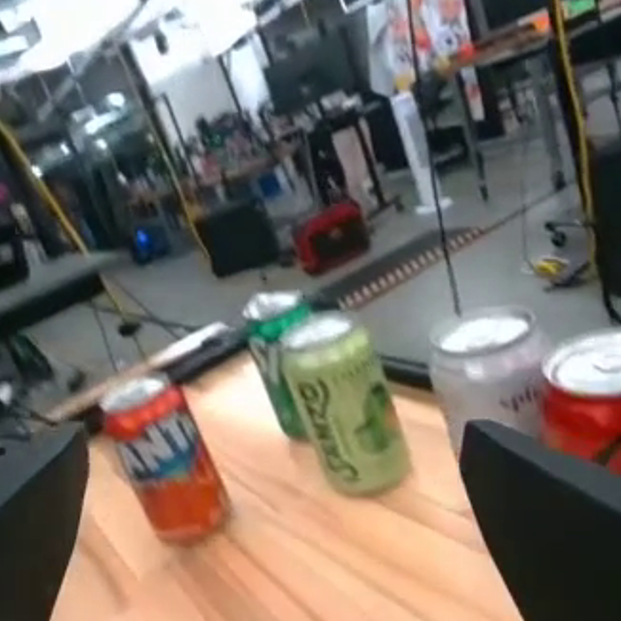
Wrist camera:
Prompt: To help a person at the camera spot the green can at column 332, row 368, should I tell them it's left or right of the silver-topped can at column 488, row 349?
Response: left

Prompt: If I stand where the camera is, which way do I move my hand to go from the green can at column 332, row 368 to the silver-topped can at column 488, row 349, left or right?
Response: right

